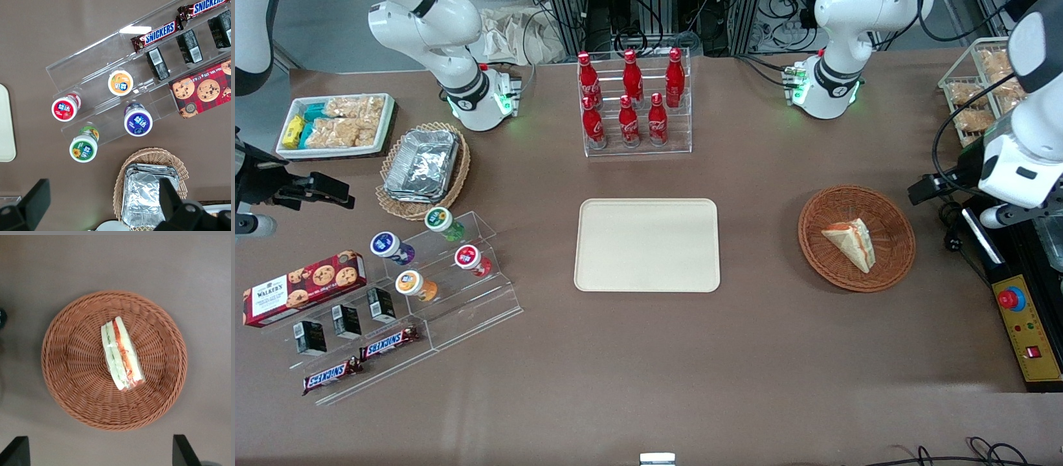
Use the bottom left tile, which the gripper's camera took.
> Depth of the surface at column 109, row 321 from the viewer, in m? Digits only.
0.511
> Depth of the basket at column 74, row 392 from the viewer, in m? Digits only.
0.550
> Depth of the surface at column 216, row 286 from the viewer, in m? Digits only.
0.490
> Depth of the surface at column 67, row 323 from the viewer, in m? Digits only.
0.505
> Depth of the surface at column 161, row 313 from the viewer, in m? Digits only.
0.462
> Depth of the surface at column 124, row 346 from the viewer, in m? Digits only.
0.451
